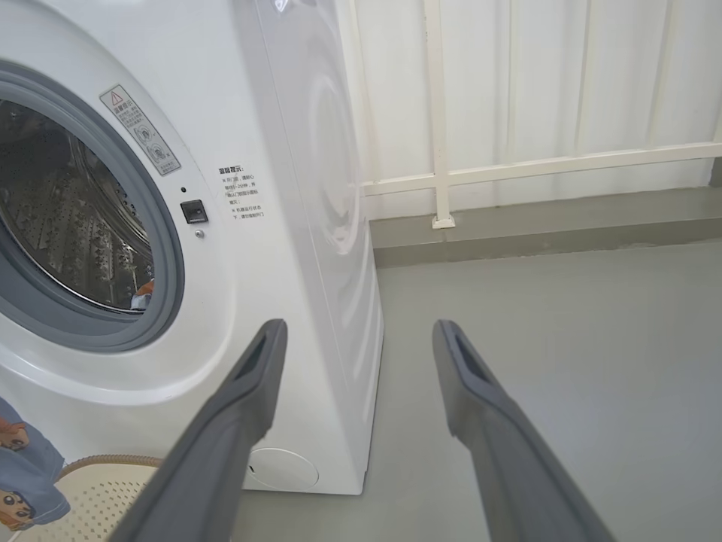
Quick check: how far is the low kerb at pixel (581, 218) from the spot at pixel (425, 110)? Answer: about 21.9 inches
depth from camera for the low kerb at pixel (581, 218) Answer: about 43.2 inches
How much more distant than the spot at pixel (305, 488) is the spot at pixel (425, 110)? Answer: about 21.3 inches
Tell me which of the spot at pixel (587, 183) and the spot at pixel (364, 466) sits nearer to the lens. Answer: the spot at pixel (364, 466)
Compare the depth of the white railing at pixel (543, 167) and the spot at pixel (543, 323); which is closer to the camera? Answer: the spot at pixel (543, 323)
